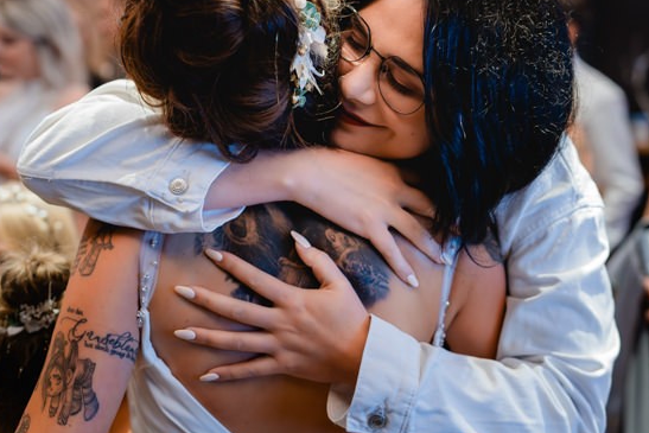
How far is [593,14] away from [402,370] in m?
4.35

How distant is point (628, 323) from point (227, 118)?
1585 millimetres

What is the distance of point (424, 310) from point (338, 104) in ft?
0.94

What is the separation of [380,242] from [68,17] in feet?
8.12

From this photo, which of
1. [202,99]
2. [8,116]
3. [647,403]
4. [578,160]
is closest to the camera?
[202,99]

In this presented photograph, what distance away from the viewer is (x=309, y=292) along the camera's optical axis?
115 cm

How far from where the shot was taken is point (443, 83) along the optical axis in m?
1.14

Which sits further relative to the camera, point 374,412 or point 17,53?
point 17,53

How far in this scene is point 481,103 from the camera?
1143 millimetres

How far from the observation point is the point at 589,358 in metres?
1.26

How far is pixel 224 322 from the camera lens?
115 cm

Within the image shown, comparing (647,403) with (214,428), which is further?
(647,403)

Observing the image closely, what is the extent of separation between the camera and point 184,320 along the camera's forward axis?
3.75 ft

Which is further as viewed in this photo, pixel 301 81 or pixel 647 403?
pixel 647 403

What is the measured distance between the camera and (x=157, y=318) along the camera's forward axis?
1137mm

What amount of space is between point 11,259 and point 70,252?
0.10 metres

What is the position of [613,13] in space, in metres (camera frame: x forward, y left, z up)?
(5.04, -1.55, 1.08)

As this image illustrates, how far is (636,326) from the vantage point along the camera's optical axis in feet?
7.98

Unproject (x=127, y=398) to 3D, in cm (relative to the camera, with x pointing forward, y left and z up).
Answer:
(155, 31, -28)

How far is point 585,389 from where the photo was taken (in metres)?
1.25

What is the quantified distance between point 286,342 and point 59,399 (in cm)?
26

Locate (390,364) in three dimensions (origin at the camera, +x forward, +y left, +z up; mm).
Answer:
(1158, -80, -177)

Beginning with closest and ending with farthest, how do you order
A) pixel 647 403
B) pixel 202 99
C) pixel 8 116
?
pixel 202 99
pixel 647 403
pixel 8 116
